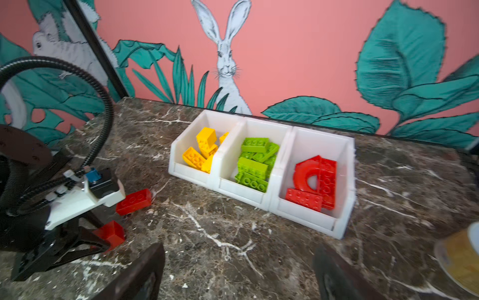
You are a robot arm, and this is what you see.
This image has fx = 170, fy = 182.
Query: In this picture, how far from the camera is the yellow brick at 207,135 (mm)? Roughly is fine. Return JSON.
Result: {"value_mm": 410}
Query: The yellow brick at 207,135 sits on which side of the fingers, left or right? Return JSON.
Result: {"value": "left"}
